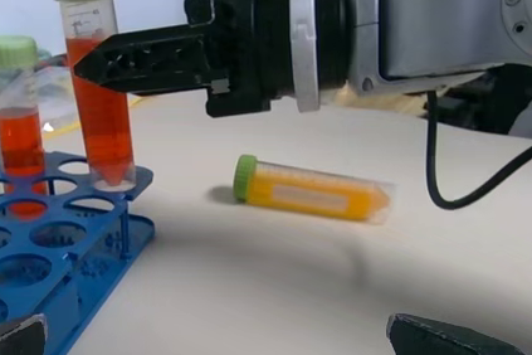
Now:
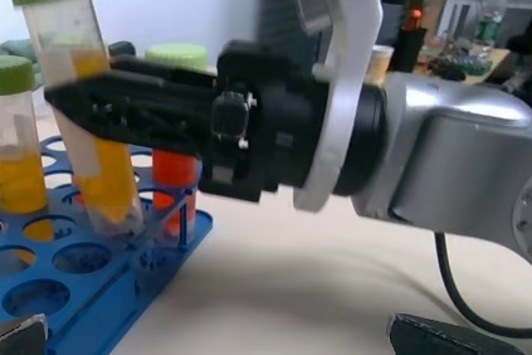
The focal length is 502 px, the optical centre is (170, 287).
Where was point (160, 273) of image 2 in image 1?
[103, 283]
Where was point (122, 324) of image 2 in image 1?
[65, 339]
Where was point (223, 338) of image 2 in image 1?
[172, 350]
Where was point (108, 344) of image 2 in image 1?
out of view
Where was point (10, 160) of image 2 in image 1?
out of view
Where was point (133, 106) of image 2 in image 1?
moved
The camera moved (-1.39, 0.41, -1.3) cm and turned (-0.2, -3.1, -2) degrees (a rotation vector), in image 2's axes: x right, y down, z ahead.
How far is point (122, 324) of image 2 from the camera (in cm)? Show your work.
Match in image 1: (65, 339)
Lens distortion: small
With the camera's turn undone = (65, 339) rotated by (0.2, 3.1, 2) degrees = (91, 334)
Disparity in x = 91 - 122 = -31 px
Pixels from centre = 91 - 170 = -79 px
Depth = (focal length * move right - pixels from centre * move ahead) / disparity = (502 * (-1.39) - (-79) * (-1.3)) / (-31) = (-697.78 - 102.7) / (-31) = -800.48 / (-31) = 25.8 cm
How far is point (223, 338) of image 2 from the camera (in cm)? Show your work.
Match in image 1: (172, 350)
Lens distortion: small
With the camera's turn undone = (172, 350) rotated by (0.2, 3.1, 2) degrees = (197, 349)
Disparity in x = 197 - 223 = -26 px
Pixels from centre = 197 - 170 = 27 px
Depth = (focal length * move right - pixels from centre * move ahead) / disparity = (502 * (-1.39) - 27 * (-1.3)) / (-26) = (-697.78 - (-35.1)) / (-26) = -662.68 / (-26) = 25.5 cm
